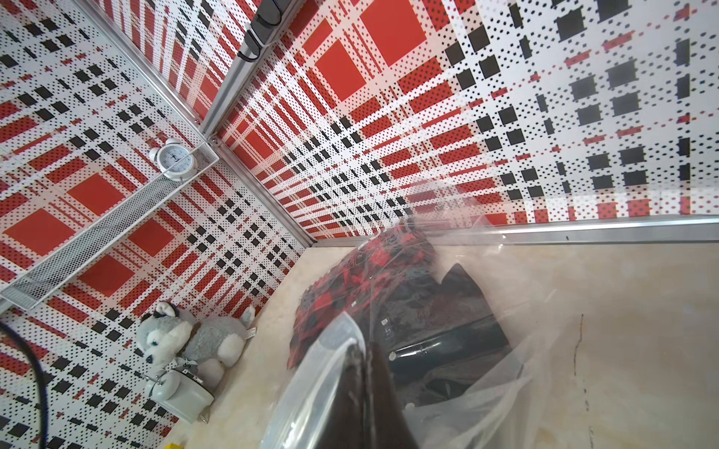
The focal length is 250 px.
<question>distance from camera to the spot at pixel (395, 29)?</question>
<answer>32.9 cm</answer>
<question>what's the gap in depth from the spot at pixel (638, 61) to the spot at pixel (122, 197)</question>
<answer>37.0 cm</answer>
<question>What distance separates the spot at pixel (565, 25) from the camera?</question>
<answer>25.3 cm</answer>
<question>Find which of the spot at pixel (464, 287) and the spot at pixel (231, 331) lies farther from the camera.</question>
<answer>the spot at pixel (231, 331)</answer>
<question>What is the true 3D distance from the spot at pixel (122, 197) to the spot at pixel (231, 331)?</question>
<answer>40.9 cm</answer>
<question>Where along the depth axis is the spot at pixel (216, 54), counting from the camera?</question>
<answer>51.3 cm</answer>
